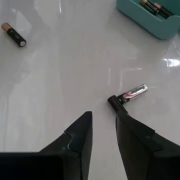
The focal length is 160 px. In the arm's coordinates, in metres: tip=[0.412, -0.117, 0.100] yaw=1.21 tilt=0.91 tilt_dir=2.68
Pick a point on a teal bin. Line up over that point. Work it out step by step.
Teal bin: at (166, 12)
Where the gripper would land: (84, 149)
Offset right in the image ≈ 0.167 m
Offset up in the image ≈ 0.279 m
Image right, in the arm's axes = (cos(yaw), sin(yaw)) = (cos(1.21), sin(1.21)) = (0.353, 0.936)
Image up, in the arm's axes = (-sin(yaw), cos(yaw)) = (-0.936, 0.353)
Move = offset right × image right + offset up × image up = 0.167 × (0.353, 0.936) + 0.279 × (-0.936, 0.353) = (-0.202, 0.255) m
Target = tip + move = (0.412, -0.117) + (-0.202, 0.255) = (0.210, 0.138) m
Distance to move = √((-0.202)² + 0.255²) = 0.325 m
Already lined up (within 0.02 m)? 0.325 ≥ 0.02, so no
